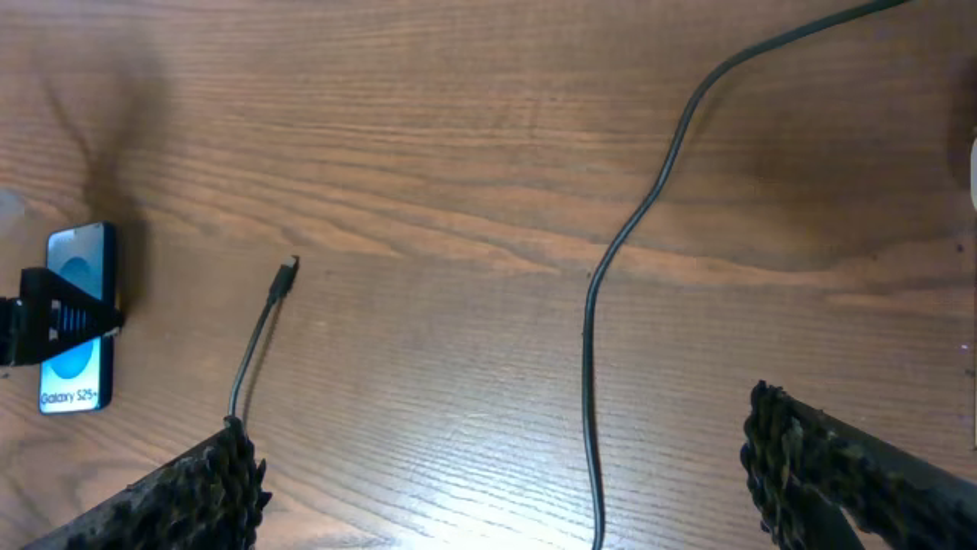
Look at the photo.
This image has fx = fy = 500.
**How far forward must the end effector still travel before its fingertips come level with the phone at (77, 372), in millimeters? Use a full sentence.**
The forward distance from the fingertips along the gripper's pointing direction to the phone at (77, 372) is 253mm.

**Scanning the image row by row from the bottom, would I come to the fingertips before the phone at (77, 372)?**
Yes.

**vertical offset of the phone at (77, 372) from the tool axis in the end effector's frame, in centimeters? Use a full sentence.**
The TCP, moving up or down in the end effector's frame to center on the phone at (77, 372), needs to go 17cm down.

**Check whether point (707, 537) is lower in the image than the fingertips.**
Yes.

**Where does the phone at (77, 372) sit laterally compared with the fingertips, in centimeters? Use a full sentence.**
The side-to-side move that centers the gripper on the phone at (77, 372) is 33cm left.

